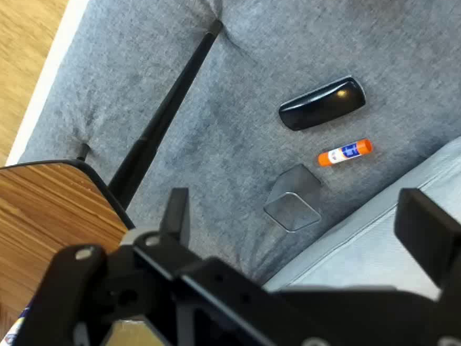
How wide does the black case measure (m)? 0.063 metres.
length the black case please
I need it in m. 0.156 metres.
Find the distance between the black case and the camera. I need it in m. 0.688 metres.
